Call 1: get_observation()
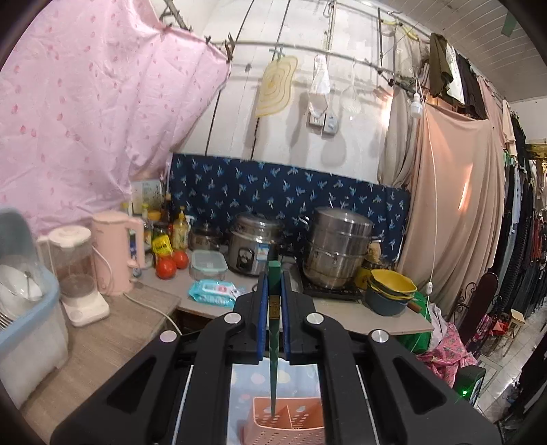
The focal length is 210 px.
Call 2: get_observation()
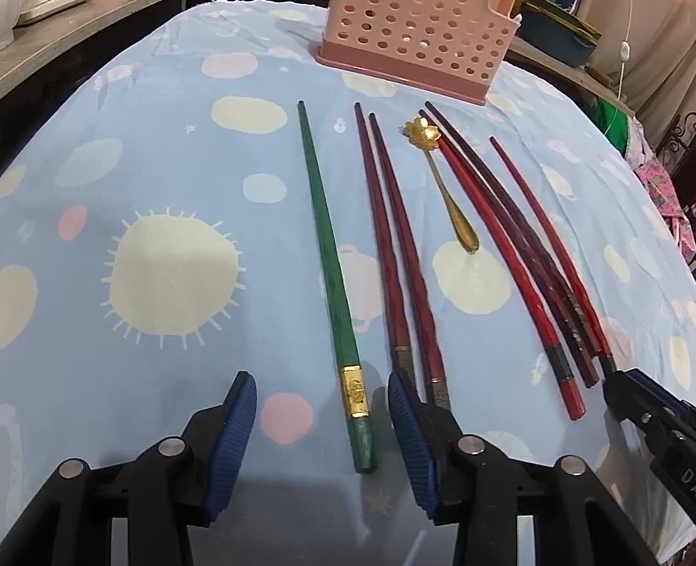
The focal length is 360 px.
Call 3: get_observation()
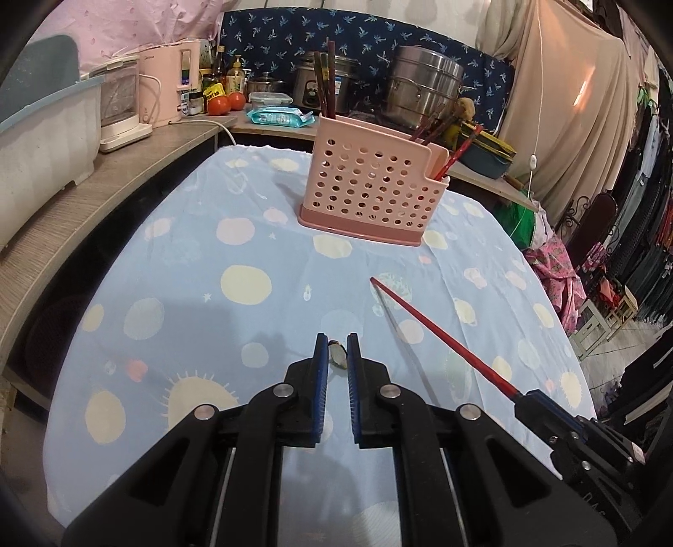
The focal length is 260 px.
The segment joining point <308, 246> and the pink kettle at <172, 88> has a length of 24.6 inches.
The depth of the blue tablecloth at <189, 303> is 8.6 inches.
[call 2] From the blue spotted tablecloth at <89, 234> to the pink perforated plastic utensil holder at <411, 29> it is 12.1 inches.
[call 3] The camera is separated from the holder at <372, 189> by 12.1 inches.
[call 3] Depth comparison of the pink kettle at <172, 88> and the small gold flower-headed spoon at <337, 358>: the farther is the pink kettle.
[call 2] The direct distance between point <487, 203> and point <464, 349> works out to 4.5 inches.
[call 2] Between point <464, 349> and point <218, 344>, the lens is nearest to point <218, 344>.
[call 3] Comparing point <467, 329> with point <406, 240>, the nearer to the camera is point <467, 329>.
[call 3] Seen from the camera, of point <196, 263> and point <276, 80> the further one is point <276, 80>.
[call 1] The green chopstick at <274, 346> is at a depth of 4.2 inches.
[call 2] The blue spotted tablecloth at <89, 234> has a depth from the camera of 5.5 inches.
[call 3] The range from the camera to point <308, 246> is 12.2 inches.
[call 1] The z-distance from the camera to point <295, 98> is 44.5 inches.
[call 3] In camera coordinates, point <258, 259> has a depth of 10.9 inches.
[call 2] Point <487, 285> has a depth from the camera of 6.9 inches.
